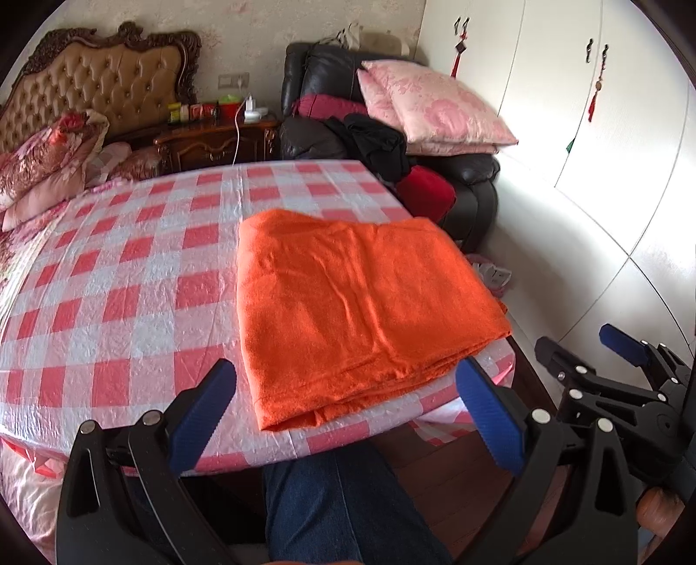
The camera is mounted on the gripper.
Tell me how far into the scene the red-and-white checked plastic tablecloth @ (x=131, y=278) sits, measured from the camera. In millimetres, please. 282 mm
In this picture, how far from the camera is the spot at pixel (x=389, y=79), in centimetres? 83.4 cm
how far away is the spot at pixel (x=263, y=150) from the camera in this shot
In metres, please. 1.081 m
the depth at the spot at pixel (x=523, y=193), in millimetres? 911 mm
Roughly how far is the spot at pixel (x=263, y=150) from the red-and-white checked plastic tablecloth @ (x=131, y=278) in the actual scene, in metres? 1.012 m
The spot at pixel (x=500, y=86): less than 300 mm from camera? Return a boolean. false
